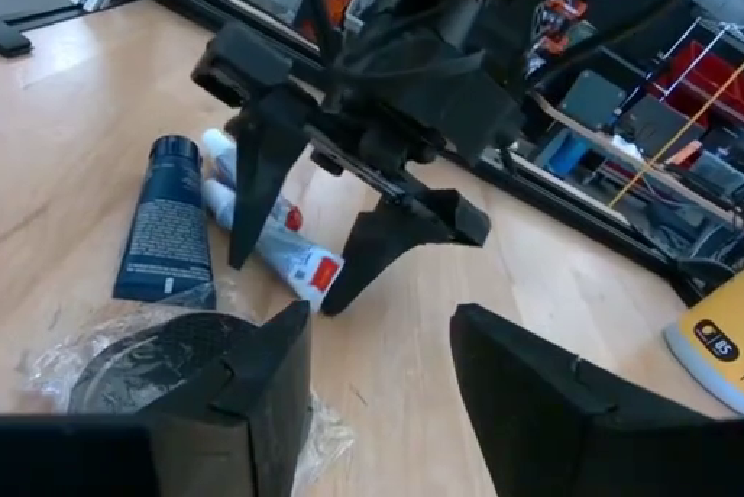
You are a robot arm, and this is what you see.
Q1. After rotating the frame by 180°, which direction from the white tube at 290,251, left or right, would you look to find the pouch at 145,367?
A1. Right

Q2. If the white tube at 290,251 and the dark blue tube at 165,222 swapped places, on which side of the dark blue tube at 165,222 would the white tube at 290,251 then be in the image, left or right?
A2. Left

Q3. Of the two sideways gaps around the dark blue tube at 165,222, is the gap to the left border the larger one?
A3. No

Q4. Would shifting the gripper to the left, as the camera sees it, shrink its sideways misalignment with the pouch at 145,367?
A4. Yes

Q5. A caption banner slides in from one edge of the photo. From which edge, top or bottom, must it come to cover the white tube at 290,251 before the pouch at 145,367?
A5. Top

